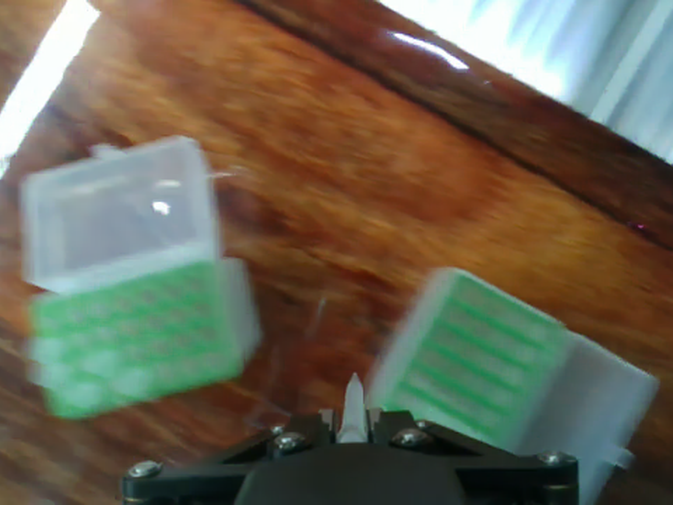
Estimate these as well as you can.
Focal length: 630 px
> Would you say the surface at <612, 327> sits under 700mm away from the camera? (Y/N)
Y.
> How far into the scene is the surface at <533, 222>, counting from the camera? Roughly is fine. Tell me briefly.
Approximately 558mm.
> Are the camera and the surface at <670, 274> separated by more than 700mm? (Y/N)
N.
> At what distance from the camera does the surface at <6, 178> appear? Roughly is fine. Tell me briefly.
Approximately 577mm.
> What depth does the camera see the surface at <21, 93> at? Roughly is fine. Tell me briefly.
Somewhere near 574mm.
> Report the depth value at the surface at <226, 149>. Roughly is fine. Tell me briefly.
I'd say 568mm.
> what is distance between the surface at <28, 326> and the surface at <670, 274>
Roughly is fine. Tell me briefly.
About 574mm.
